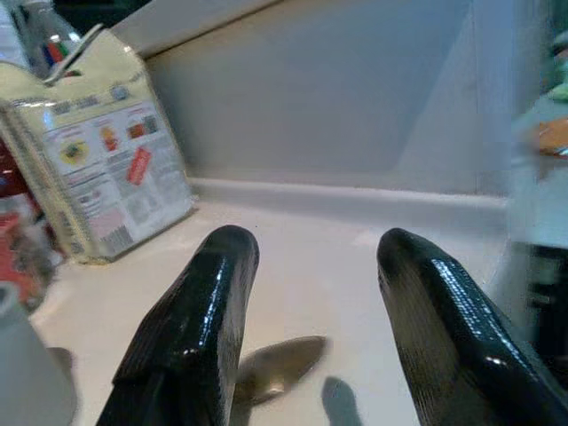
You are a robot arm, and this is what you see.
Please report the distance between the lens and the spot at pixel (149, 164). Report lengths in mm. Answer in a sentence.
The camera is 410 millimetres from the spot at pixel (149, 164).
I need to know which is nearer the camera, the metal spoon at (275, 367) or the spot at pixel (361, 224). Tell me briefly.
Closer: the metal spoon at (275, 367)
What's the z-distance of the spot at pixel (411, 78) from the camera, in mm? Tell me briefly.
Estimated at 256 millimetres.
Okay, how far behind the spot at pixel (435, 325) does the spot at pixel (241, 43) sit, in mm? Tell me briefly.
Around 277 millimetres, I think.
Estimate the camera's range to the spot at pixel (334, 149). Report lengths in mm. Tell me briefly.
Roughly 328 millimetres from the viewpoint.
